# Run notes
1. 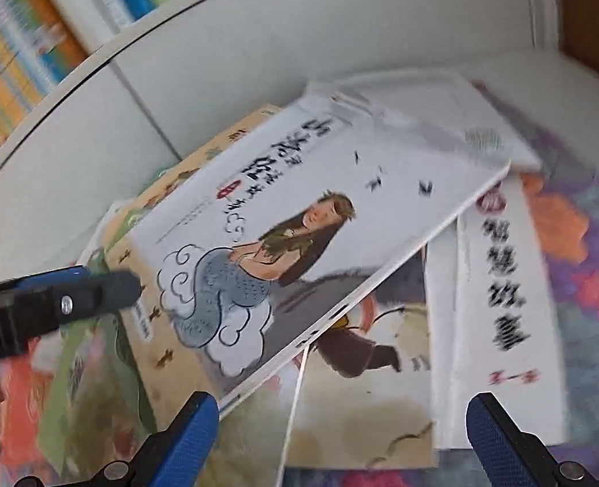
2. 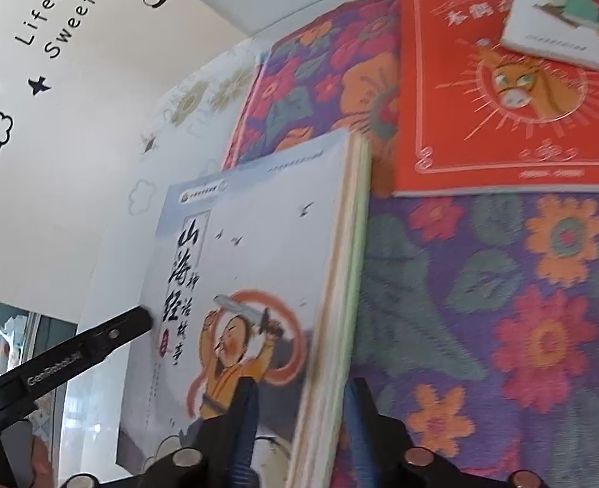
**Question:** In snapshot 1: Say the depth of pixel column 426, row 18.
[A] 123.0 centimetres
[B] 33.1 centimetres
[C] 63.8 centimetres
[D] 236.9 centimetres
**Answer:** [B]

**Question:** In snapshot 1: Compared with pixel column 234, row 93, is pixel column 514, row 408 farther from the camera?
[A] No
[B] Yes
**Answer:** [A]

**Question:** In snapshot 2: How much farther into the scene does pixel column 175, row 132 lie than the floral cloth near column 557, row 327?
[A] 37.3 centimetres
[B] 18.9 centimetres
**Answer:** [A]

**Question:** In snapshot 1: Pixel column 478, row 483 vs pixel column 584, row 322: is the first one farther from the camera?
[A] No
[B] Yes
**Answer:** [A]

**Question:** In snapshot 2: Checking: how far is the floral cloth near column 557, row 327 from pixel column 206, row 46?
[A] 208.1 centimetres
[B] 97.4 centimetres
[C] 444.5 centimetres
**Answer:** [A]

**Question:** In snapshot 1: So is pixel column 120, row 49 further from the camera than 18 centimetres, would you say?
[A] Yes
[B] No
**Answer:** [A]

